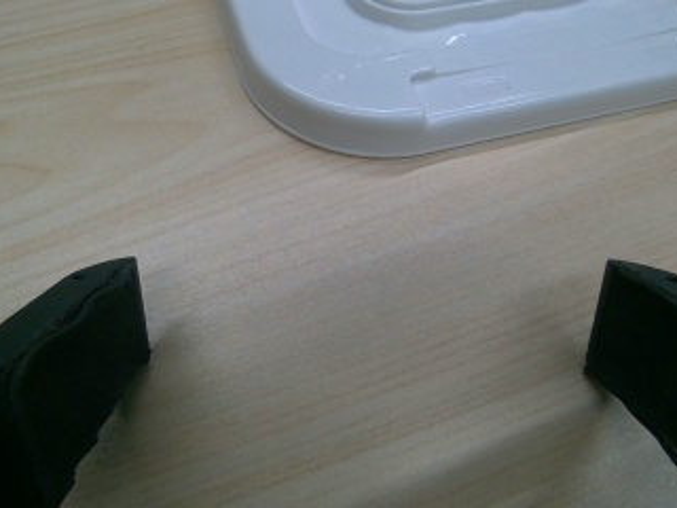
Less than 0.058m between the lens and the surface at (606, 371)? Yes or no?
No.
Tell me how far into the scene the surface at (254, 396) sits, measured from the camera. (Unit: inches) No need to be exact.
4in.
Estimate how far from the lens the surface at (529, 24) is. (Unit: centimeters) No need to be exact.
13cm.
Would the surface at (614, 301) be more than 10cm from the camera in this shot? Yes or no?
No.
